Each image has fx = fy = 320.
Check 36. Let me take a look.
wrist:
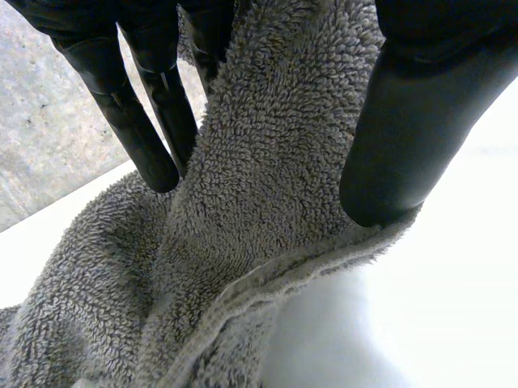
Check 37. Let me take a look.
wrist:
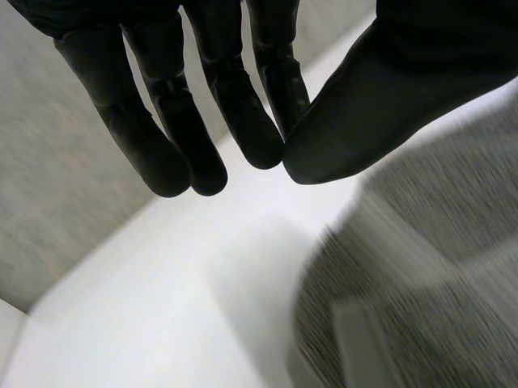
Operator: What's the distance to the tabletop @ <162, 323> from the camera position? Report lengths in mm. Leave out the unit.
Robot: 306
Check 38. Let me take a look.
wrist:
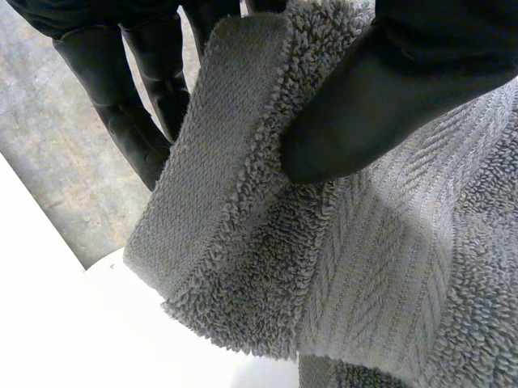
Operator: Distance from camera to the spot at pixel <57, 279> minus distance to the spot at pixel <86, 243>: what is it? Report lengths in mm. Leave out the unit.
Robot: -100
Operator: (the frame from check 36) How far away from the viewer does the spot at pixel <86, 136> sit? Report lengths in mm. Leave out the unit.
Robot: 658
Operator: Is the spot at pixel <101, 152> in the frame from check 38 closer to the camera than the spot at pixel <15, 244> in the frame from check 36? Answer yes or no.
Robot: no
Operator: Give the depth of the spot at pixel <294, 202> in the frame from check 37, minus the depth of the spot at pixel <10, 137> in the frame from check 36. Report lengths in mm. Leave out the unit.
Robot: -240
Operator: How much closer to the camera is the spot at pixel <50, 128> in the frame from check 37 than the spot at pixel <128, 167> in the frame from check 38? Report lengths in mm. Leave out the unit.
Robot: 88
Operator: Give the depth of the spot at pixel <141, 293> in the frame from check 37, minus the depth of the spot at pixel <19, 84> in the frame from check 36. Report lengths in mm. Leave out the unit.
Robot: -198
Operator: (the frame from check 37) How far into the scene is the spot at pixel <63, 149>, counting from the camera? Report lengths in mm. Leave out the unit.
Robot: 543
